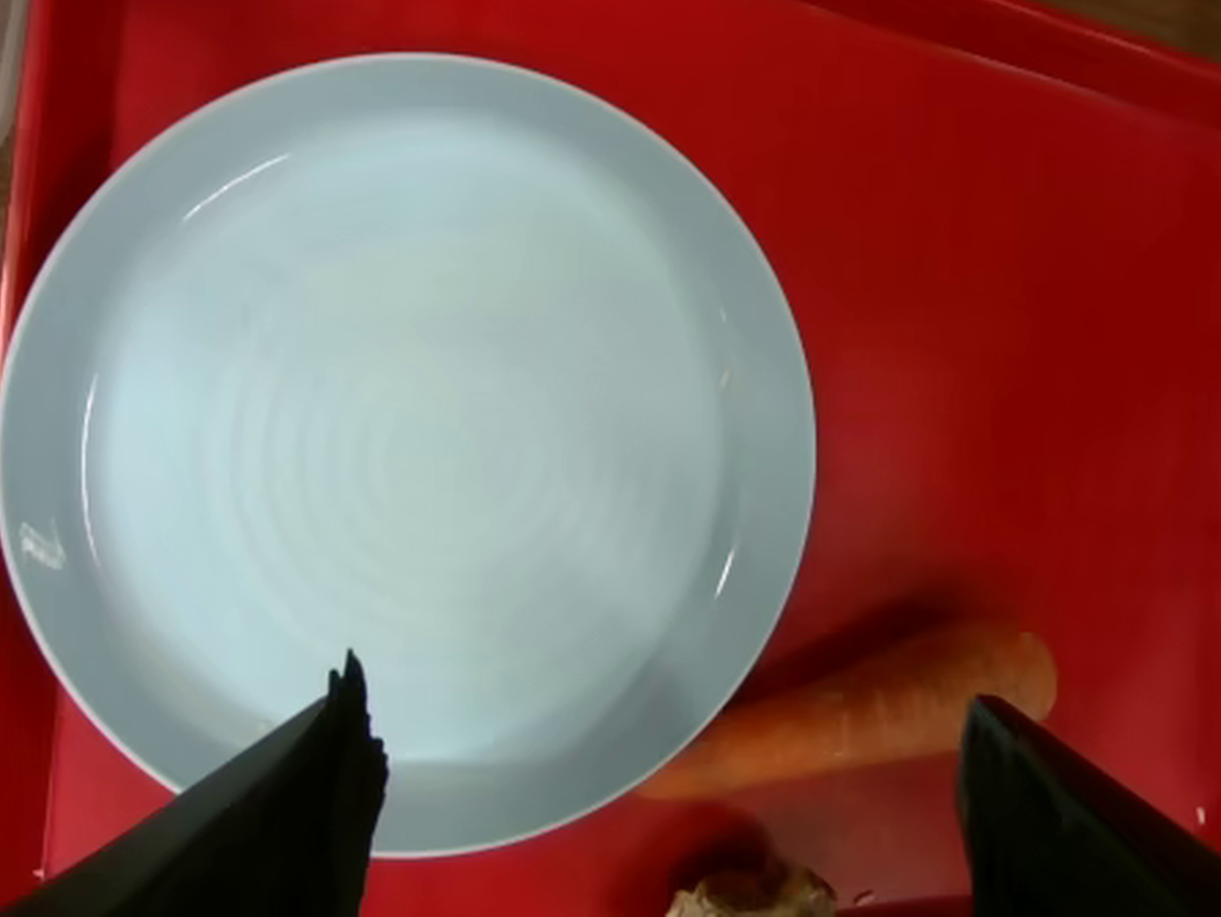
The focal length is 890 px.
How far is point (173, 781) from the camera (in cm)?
18.6
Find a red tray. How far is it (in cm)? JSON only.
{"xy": [1030, 192], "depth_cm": 29.1}
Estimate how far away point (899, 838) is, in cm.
27.7
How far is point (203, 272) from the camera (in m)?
0.200
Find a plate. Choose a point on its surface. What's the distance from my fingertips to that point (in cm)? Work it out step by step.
Where the fingertips would meet: pixel (662, 741), depth ≈ 9.5 cm
Plate: pixel (403, 422), depth ≈ 21.8 cm
Ahead = object depth - fingertip depth = 21.8 - 9.5 = 12.3 cm
Right of the fingertips ≈ -6.5 cm
Down from the fingertips ≈ -3.5 cm
Distance = √(ahead² + right² + down²) = √(12.3² + (-6.5)² + (-3.5)²) = 14.3 cm
